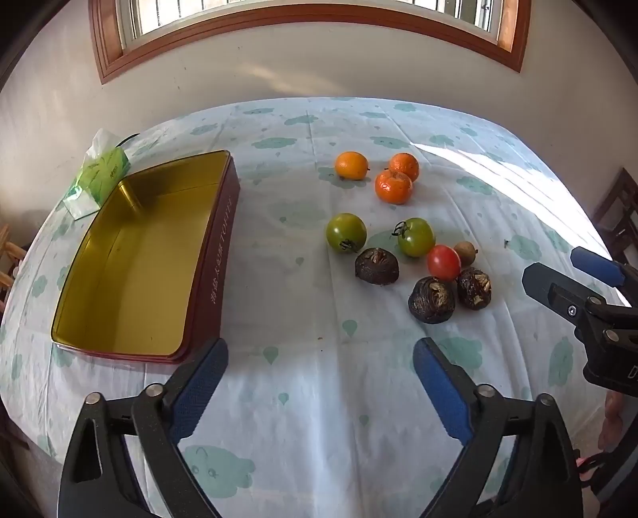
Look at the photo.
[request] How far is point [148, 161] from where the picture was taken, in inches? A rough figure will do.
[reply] 14
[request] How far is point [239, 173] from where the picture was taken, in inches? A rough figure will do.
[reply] 12
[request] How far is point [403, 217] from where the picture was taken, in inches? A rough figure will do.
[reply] 10
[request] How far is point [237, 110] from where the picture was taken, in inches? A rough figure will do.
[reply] 18
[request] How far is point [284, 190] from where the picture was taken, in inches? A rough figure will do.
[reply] 11
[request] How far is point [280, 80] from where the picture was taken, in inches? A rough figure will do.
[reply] 23
